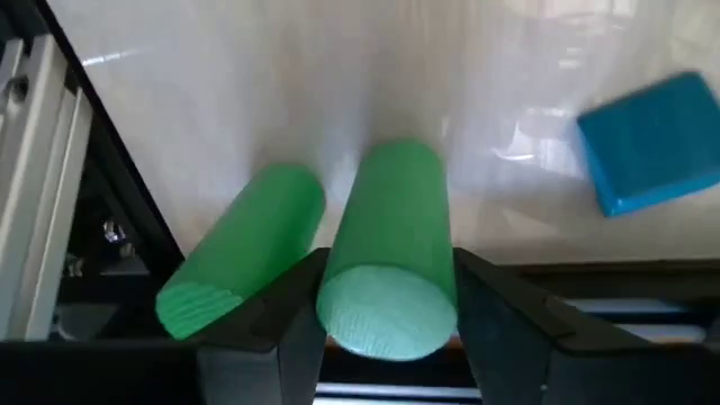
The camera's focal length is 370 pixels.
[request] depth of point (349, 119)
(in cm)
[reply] 12.2 cm
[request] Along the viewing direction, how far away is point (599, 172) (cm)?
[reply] 11.0 cm
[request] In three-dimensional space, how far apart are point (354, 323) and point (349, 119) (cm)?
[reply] 6.9 cm
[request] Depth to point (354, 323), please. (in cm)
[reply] 7.9 cm
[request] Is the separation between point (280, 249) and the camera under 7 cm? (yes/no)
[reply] No
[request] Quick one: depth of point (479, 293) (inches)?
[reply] 3.4 in
